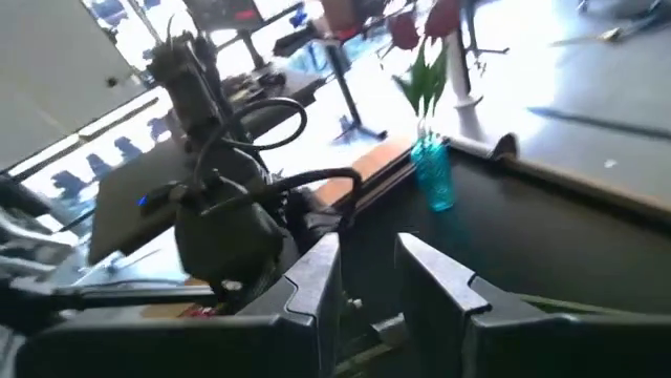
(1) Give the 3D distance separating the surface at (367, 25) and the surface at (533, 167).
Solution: About 1.92 m apart.
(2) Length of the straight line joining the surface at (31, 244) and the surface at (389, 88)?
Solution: Close to 2.88 m.
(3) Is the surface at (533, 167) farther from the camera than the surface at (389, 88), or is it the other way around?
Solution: Looks like the surface at (389, 88).
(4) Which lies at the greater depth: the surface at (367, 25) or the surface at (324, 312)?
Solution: The more distant is the surface at (367, 25).
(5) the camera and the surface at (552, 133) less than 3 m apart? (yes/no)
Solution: Yes.
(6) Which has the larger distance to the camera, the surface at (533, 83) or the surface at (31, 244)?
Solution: Probably the surface at (533, 83).
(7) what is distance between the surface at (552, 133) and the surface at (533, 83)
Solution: Around 0.65 m, point to point.
